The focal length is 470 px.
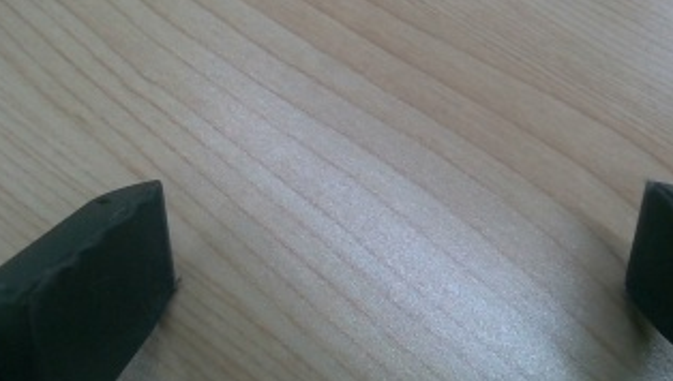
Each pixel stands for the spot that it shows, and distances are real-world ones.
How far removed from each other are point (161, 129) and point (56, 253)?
0.06 m

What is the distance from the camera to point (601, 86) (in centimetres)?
11.5

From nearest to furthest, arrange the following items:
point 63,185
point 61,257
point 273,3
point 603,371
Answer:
point 61,257
point 603,371
point 63,185
point 273,3

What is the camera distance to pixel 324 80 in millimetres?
119

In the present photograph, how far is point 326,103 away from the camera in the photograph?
0.12m

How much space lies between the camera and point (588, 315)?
0.306 ft

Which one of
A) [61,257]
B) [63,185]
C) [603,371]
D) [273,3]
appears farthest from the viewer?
[273,3]

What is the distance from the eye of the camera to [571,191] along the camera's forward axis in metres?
0.10

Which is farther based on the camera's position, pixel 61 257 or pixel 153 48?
pixel 153 48

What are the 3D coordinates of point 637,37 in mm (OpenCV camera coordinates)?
(82, -42, 121)

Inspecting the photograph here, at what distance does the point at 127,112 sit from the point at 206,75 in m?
0.02

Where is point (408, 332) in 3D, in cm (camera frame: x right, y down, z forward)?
(1.4, 2.8, 9.4)

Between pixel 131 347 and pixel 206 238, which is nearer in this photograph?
pixel 131 347

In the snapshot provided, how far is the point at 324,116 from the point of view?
0.11 metres

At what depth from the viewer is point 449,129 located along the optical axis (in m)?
0.11

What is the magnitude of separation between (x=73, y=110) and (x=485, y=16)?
11.1cm

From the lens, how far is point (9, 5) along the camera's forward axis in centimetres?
13.4

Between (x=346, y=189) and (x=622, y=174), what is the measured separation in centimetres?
6.4

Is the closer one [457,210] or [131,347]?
[131,347]

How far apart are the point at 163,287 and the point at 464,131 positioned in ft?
0.24

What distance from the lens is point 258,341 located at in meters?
0.09

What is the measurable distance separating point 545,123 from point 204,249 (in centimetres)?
8.5

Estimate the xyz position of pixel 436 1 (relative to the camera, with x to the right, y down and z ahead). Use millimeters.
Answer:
(28, -54, 128)
